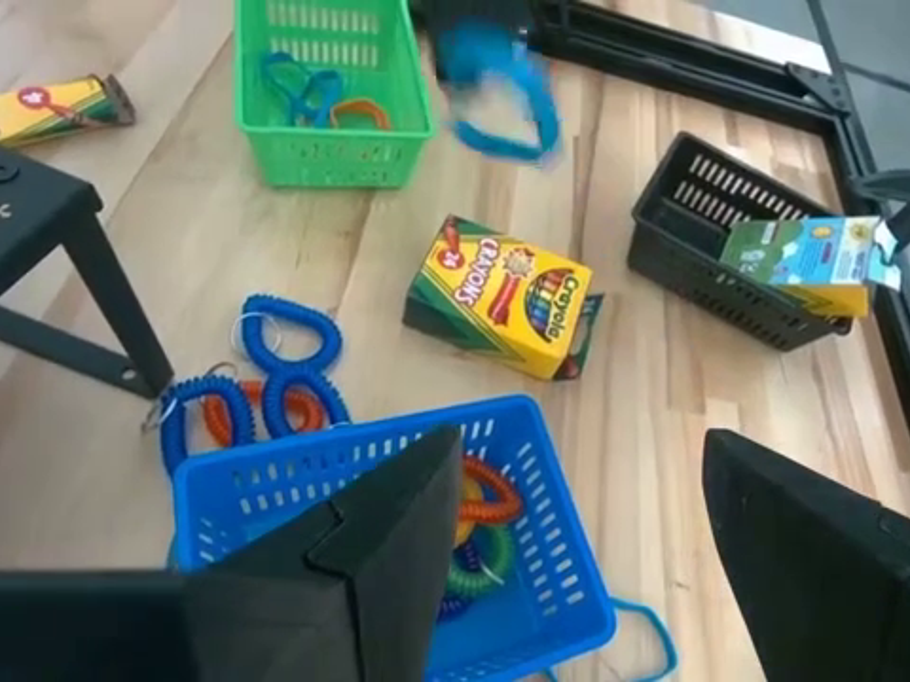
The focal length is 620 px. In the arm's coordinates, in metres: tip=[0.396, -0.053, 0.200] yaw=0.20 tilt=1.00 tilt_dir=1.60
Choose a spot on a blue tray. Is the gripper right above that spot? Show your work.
Blue tray: at (476, 502)
Spot straight below the gripper: (442, 647)
Error right in the picture ≈ 0.006 m
Error up in the picture ≈ 0.056 m
Picture right, in the arm's axes = (cos(yaw), sin(yaw)) = (cos(0.20), sin(0.20)) = (0.980, 0.199)
Picture up, in the arm's axes = (-sin(yaw), cos(yaw)) = (-0.199, 0.980)
Move = error right * picture right + error up * picture up = 0.006 * (0.980, 0.199) + 0.056 * (-0.199, 0.980) = (-0.005, 0.056) m
New position = tip + move = (0.396, -0.053) + (-0.005, 0.056) = (0.391, 0.003) m
Distance to move = sqrt((-0.005)^2 + 0.056^2) = 0.056 m
Lined up (within 0.02 m)? 0.056 >= 0.02, so no
